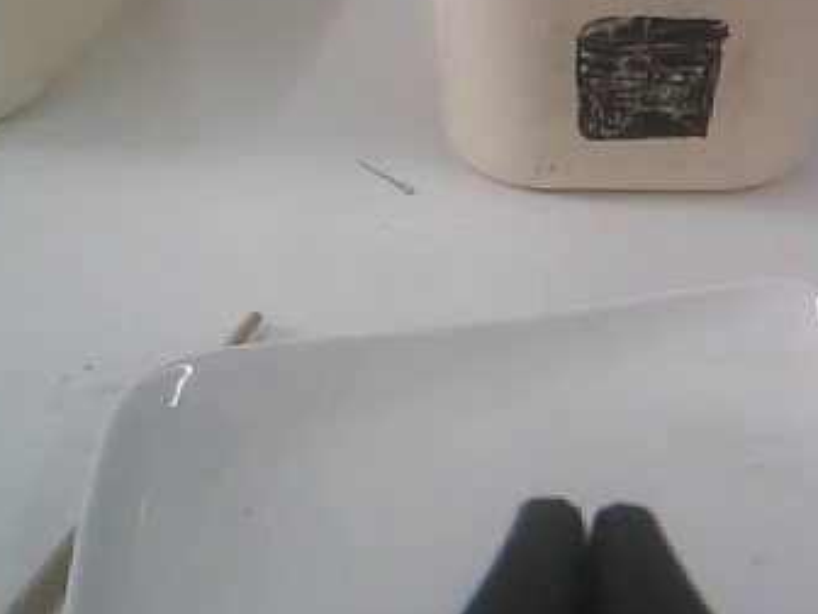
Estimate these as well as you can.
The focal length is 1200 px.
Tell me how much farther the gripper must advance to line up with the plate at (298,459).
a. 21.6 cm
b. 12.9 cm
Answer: a
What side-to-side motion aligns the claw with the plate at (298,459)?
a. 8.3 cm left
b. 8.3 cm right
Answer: a
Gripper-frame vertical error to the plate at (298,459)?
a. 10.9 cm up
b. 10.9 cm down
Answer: b
